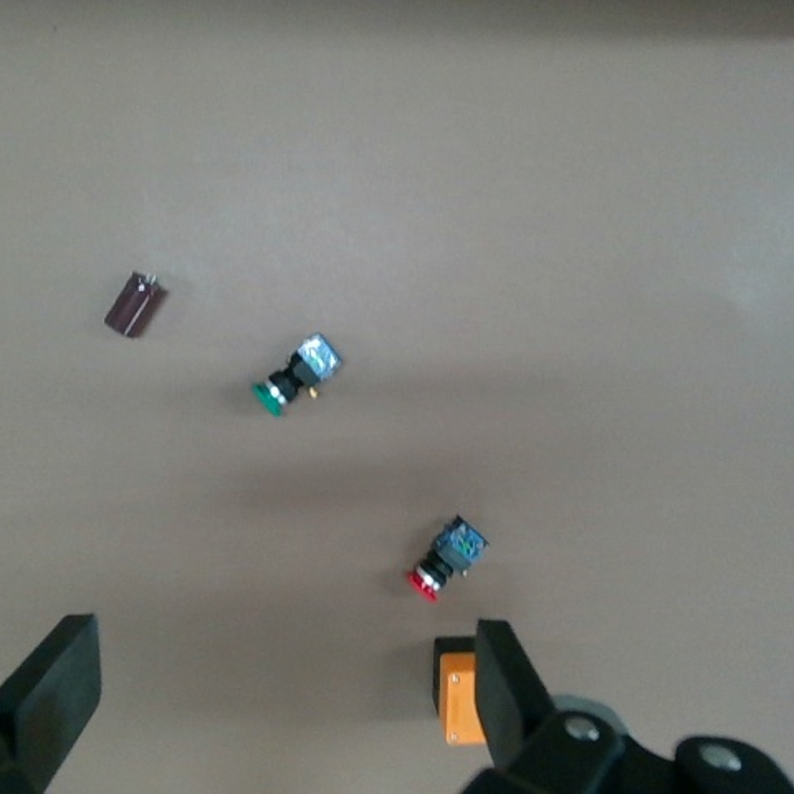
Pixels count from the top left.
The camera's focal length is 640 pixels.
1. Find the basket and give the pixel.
not found
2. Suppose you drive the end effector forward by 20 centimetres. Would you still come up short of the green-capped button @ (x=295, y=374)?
yes
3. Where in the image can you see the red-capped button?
(x=447, y=554)
